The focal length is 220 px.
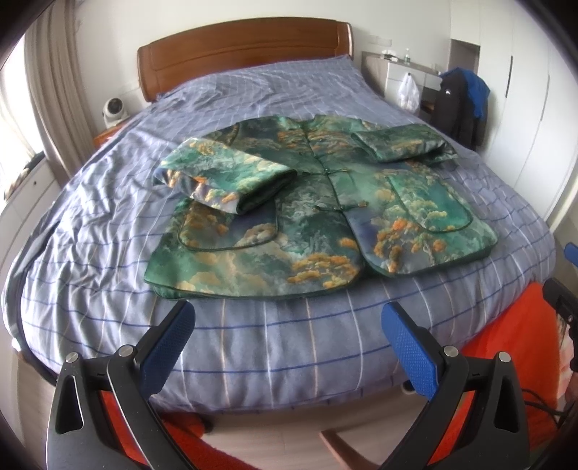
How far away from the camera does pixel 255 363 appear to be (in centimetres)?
21.8

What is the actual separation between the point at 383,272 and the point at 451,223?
7.23 inches

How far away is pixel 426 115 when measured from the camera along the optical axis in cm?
163.9

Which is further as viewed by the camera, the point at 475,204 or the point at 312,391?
the point at 475,204

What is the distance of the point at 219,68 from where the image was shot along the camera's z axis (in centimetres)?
144.1

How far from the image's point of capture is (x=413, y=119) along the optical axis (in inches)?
30.16

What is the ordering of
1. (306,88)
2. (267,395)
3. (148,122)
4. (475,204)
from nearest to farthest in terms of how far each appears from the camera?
(267,395), (475,204), (148,122), (306,88)

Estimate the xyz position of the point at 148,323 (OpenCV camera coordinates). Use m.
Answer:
(-0.181, 0.107, 0.238)

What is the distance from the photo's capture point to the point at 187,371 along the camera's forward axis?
0.683 ft

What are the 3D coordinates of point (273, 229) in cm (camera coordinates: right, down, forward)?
(-2.0, -1.7, 30.9)

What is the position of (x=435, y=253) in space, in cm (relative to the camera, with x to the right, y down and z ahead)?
(20.8, 1.7, 26.4)

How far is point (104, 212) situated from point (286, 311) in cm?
48.8

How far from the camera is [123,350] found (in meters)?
0.06

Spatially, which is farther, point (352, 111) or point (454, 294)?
point (352, 111)

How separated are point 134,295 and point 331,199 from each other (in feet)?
1.13

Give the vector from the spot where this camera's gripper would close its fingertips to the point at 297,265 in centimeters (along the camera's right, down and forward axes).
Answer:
(1.2, -0.5, 13.8)

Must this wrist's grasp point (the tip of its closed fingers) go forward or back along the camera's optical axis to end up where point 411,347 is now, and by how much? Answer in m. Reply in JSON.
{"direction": "back", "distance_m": 0.054}

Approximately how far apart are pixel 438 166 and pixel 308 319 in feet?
1.86

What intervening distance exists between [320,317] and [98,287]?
371 mm

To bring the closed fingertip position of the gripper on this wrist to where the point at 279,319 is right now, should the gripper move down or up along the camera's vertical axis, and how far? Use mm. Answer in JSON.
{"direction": "down", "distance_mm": 55}

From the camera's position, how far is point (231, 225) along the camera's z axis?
1.031 feet

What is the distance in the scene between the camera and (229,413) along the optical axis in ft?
0.71

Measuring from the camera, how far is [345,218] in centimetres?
32.9

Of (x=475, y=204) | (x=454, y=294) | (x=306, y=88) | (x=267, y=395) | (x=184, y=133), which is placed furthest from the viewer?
(x=306, y=88)

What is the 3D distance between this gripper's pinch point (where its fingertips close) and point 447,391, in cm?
10.1

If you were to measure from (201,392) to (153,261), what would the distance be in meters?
0.18

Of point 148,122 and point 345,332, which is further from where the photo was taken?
point 148,122
